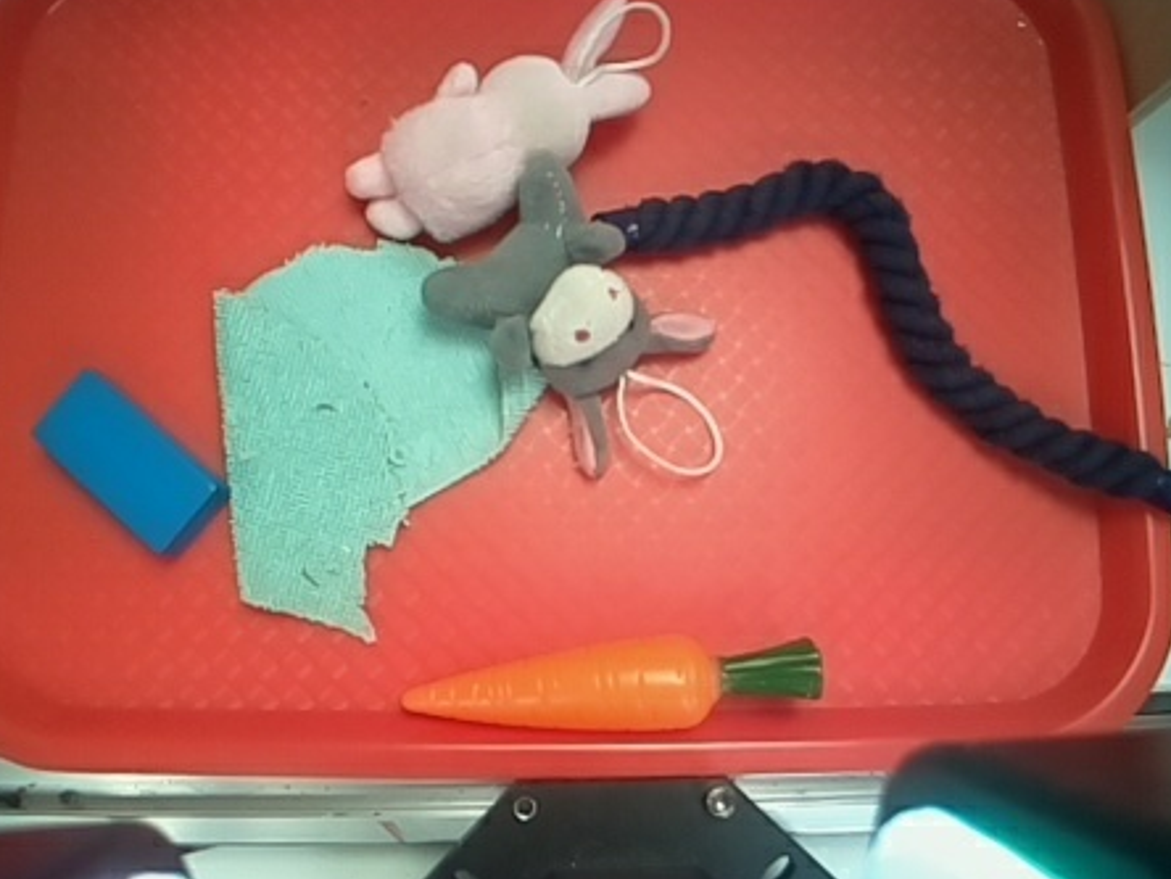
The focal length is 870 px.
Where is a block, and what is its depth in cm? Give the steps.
Location: (130, 460)
Opposite edges: (97, 500), (162, 428)
Span in pixels = sqrt((162 - 97)**2 + (500 - 428)**2) = 97 px
Actual span ~ 3.0 cm
Distance = focal length * actual span / span in pixels = 870 * 3.0 / 97 = 26.9 cm
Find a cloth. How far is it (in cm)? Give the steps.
Location: (336, 426)
Opposite edges: (217, 344), (434, 493)
Span in pixels = sqrt((434 - 217)**2 + (493 - 344)**2) = 263 px
Actual span ~ 8.4 cm
Distance = focal length * actual span / span in pixels = 870 * 8.4 / 263 = 27.8 cm
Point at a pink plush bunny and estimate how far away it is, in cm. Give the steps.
Location: (478, 138)
Opposite edges: (369, 223), (619, 33)
Span in pixels = sqrt((619 - 369)**2 + (223 - 33)**2) = 314 px
Actual span ~ 9.7 cm
Distance = focal length * actual span / span in pixels = 870 * 9.7 / 314 = 26.9 cm
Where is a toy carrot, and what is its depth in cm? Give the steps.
Location: (597, 682)
Opposite edges: (428, 686), (824, 686)
Span in pixels = 824 - 428 = 396 px
Actual span ~ 12.0 cm
Distance = focal length * actual span / span in pixels = 870 * 12.0 / 396 = 26.4 cm
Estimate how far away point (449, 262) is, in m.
0.28
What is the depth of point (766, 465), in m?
0.28
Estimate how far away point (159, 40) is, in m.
0.29
